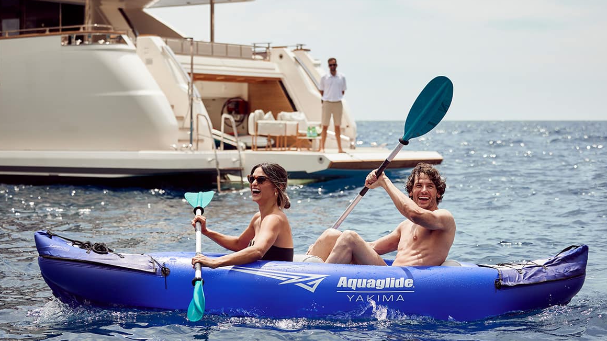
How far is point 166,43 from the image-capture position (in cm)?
1462

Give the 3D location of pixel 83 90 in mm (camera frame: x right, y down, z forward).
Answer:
(-3580, -1302, 13175)

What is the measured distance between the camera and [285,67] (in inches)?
637

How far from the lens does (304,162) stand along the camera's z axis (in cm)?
1299

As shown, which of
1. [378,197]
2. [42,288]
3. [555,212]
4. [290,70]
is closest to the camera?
[42,288]

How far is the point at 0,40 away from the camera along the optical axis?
13980mm

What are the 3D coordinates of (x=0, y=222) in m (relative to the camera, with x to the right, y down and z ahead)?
(-3.65, 0.63, 9.74)

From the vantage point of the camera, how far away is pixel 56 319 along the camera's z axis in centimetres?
531

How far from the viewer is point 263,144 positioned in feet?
51.4

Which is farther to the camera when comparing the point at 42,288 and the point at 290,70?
the point at 290,70

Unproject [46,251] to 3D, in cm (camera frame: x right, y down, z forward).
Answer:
(-170, 54, 536)

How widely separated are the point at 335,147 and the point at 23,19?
659 cm

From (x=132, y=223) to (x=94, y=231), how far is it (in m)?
0.76

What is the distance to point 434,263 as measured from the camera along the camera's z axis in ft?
17.7

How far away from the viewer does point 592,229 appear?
9.75 m

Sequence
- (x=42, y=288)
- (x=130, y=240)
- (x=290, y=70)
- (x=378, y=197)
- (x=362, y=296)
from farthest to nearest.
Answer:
(x=290, y=70)
(x=378, y=197)
(x=130, y=240)
(x=42, y=288)
(x=362, y=296)

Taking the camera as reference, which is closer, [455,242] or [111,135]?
[455,242]

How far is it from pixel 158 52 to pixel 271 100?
11.1 feet

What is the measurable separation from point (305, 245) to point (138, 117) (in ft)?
17.1

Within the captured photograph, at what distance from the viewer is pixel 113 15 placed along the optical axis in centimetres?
1729

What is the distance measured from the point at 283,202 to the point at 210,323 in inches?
36.4

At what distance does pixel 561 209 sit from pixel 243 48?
7.07 metres

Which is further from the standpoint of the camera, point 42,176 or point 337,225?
point 42,176
